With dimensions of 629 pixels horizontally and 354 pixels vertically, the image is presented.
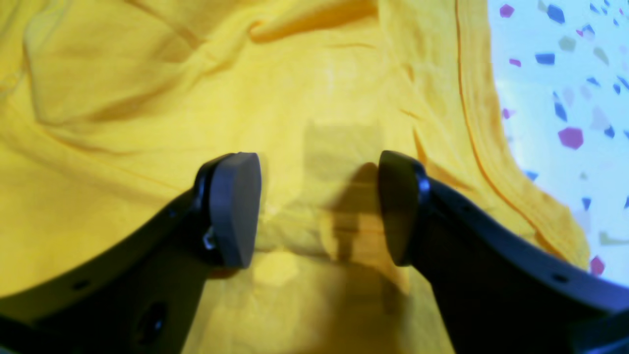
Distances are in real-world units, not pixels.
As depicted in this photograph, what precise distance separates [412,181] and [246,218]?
0.187ft

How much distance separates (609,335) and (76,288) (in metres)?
0.09

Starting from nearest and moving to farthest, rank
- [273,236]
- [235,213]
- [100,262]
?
[100,262] → [235,213] → [273,236]

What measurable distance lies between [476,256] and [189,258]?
76 mm

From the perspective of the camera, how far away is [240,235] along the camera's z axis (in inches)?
3.44

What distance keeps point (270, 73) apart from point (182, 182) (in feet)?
0.23

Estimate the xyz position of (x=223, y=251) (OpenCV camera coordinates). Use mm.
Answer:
(-29, 23, 85)

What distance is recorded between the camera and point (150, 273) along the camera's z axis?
6.3 cm

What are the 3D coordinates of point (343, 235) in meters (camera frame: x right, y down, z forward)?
(0.014, 0.028, 0.128)

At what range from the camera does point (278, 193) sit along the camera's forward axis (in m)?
0.13

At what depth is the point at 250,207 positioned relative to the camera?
0.321ft

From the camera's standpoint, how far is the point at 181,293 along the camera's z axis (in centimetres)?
7.5

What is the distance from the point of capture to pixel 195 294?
8.2 centimetres

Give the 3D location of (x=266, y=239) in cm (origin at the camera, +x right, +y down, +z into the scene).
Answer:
(-2.3, 2.9, 12.7)

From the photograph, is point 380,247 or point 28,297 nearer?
point 28,297

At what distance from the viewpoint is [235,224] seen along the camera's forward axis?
0.08m

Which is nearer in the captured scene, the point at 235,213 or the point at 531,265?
the point at 531,265

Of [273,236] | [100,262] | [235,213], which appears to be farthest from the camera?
[273,236]

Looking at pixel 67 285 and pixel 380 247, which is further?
pixel 380 247

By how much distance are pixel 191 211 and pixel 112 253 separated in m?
0.02

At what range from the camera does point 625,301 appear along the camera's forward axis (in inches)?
1.69

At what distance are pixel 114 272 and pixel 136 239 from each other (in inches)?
0.49

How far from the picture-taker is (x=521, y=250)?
0.191 ft
